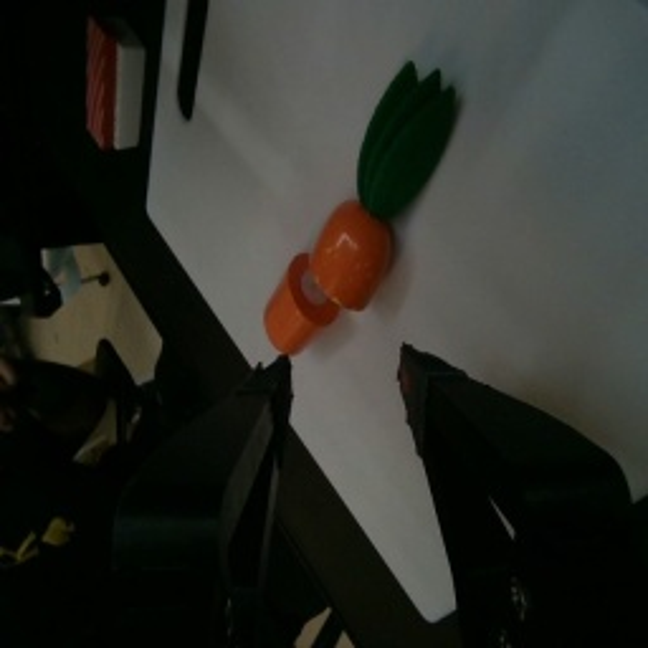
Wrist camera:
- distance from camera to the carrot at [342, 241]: 8in.
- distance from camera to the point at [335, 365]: 11in.
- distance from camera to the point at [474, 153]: 7in.
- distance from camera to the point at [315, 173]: 10in.
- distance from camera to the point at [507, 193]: 7in.
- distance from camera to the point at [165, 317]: 18in.
